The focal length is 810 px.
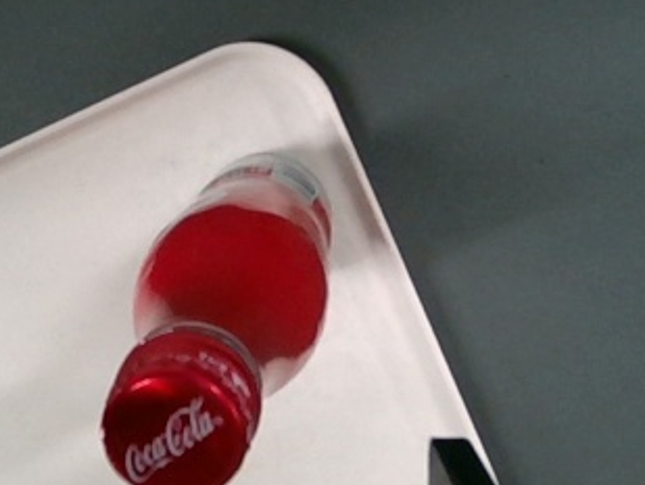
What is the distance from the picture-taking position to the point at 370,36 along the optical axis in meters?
0.303

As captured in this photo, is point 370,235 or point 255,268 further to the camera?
point 370,235

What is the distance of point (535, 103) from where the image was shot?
0.311 meters

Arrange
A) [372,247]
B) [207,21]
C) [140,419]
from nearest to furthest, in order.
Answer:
[140,419]
[207,21]
[372,247]

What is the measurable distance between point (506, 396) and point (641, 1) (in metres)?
0.160

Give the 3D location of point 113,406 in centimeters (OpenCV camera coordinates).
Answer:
(-3.9, 3.0, 14.7)

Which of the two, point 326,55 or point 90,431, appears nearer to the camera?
point 326,55

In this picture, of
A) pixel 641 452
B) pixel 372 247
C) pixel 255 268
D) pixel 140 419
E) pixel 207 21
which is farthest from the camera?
pixel 641 452

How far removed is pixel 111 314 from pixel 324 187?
3.99 inches

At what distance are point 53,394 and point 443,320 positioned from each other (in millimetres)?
163

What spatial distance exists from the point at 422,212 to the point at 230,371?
18.2 centimetres

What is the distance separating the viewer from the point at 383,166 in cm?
31.5

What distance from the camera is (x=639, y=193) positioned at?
32.0 centimetres

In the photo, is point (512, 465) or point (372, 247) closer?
point (372, 247)

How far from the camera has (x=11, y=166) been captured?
310 mm

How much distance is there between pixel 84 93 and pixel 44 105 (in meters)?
0.017

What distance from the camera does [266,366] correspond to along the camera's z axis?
0.191 metres

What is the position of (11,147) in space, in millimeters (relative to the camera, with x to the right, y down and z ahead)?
(-124, -38, 307)

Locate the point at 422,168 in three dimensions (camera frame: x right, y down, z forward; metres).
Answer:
(0.038, -0.029, 0.315)

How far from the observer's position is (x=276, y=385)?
0.656 feet

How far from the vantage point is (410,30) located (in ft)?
0.995

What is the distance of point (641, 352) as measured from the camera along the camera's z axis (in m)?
0.334

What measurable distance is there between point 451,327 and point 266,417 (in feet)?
0.274
